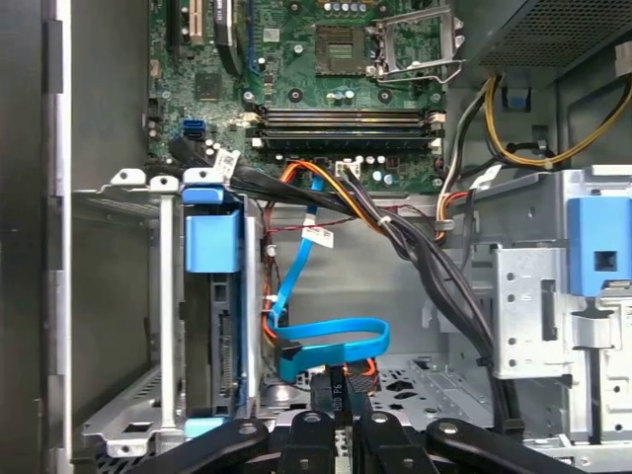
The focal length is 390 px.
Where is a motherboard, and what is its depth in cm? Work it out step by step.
Position in the image: (269, 79)
Edge pixels: (149, 96), (442, 96)
Size in pixels = 442 - 149 = 293 px
Actual size ~ 24.2 cm
Distance = focal length * actual size / size in pixels = 390 * 24.2 / 293 = 32.2 cm
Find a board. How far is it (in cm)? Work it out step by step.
Position in the image: (192, 86)
Edge pixels: (150, 96), (442, 96)
Size in pixels = 442 - 150 = 292 px
Actual size ~ 24.2 cm
Distance = focal length * actual size / size in pixels = 390 * 24.2 / 292 = 32.3 cm
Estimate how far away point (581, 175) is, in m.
0.183
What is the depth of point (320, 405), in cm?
13.9
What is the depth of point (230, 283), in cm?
18.4
